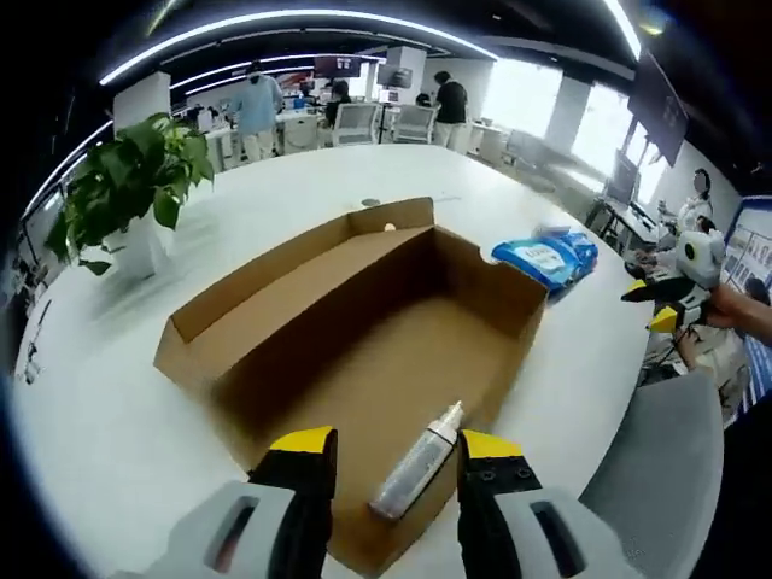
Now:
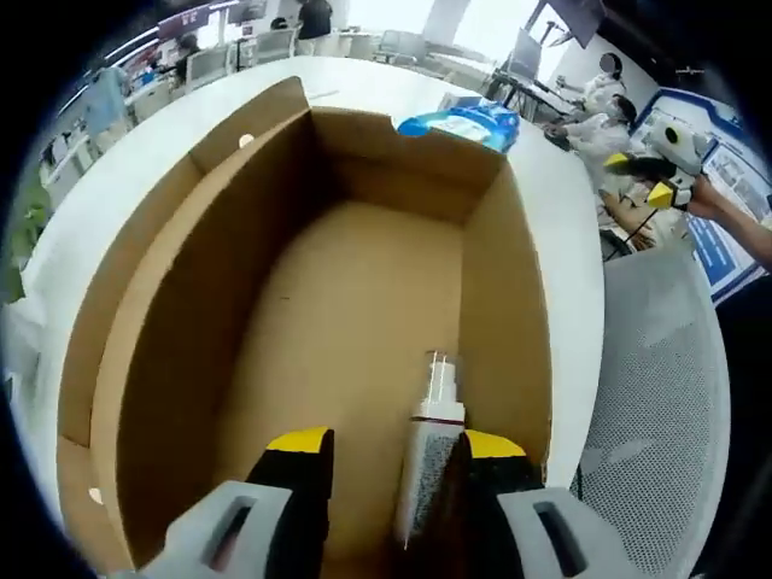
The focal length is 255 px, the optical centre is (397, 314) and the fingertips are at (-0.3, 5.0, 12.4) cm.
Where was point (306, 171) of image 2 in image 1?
[421, 267]
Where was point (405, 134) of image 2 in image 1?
[491, 259]
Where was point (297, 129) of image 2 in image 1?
[422, 239]
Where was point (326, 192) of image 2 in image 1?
[429, 284]
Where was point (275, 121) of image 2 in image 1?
[410, 224]
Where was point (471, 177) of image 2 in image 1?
[523, 303]
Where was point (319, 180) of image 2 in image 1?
[429, 274]
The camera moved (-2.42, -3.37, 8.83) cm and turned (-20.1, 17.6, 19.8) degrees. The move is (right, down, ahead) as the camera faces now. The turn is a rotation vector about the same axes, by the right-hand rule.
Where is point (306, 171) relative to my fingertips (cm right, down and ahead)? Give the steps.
Same point in image 1: (421, 267)
Lens distortion: too large to triangulate
Depth by eye ≈ 17.1 cm
Right of the camera ≈ -7.2 cm
Down from the camera ≈ -11.4 cm
From the fingertips = (right, down, depth) - fingertips = (-7.2, -11.4, 17.1) - (-0.3, 5.0, 12.4) = (-6.9, -16.4, 4.7) cm
If I closed now, would that point be between the fingertips? no
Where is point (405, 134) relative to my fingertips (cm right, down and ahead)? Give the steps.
Same point in image 1: (491, 259)
Lens distortion: too large to triangulate
Depth by eye ≈ 14.7 cm
Right of the camera ≈ 0.6 cm
Down from the camera ≈ -12.7 cm
From the fingertips = (right, down, depth) - fingertips = (0.6, -12.7, 14.7) - (-0.3, 5.0, 12.4) = (0.9, -17.7, 2.3) cm
If I closed now, would that point be between the fingertips? no
